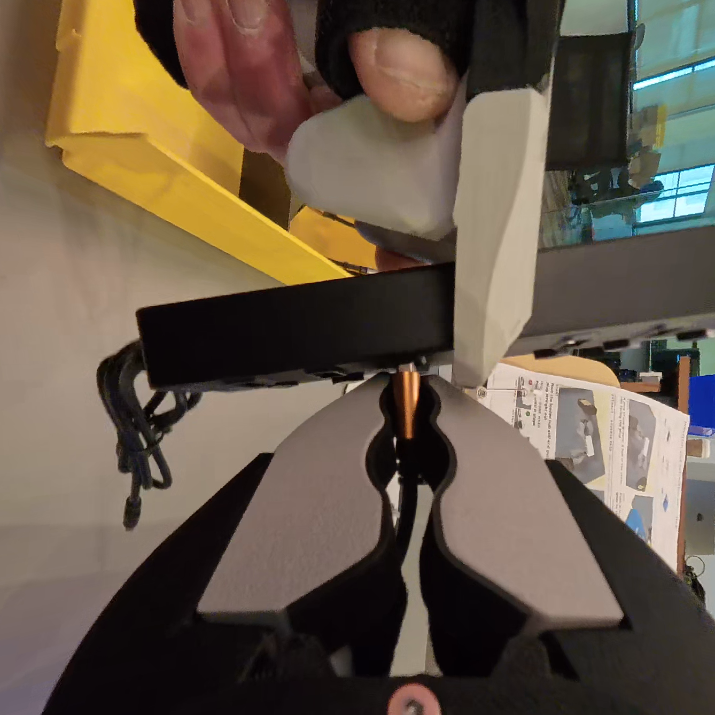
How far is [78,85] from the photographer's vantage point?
298 millimetres

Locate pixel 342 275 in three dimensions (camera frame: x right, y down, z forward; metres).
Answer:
(-0.009, -0.071, 0.415)

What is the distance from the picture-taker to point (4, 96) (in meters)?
0.315

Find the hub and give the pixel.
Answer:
[287, 332]

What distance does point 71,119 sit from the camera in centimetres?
29.3

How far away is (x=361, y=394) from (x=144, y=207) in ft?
1.068

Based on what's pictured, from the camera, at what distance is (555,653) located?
51 mm

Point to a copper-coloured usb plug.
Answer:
(406, 412)

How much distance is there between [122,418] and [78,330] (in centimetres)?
20.8

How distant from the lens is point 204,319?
0.115m

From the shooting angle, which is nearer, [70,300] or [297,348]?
[297,348]

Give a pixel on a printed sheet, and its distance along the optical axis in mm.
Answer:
(609, 437), 534 mm

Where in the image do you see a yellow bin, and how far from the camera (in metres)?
(131,115), 0.380 metres

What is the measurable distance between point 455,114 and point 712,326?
3.08 inches

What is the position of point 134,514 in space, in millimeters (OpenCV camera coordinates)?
(-145, 107, 296)

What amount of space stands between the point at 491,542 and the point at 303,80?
0.451ft

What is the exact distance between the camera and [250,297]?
112mm

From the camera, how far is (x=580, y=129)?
121.4cm

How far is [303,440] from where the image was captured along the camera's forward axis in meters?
0.098

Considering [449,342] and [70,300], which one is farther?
[70,300]
